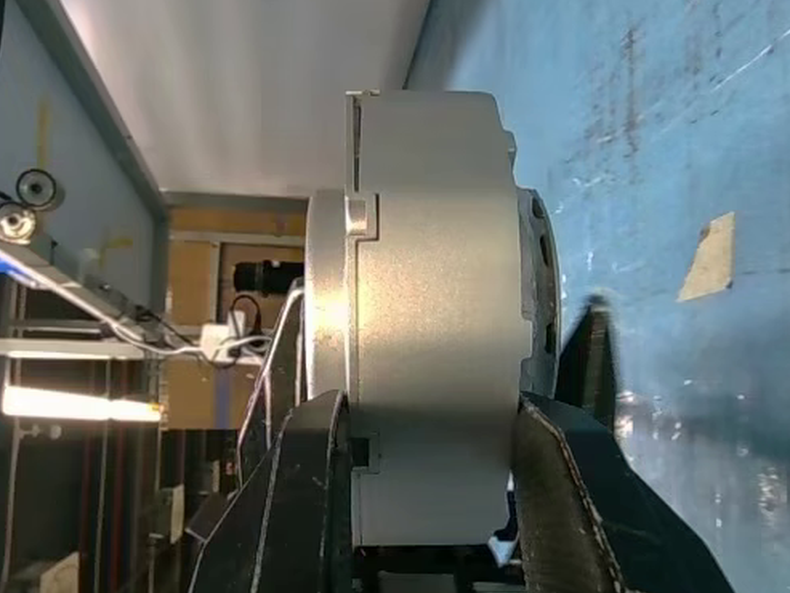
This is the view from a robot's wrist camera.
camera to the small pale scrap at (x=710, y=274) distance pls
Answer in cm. 20.2 centimeters
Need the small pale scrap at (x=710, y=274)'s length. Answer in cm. 2.7 centimeters
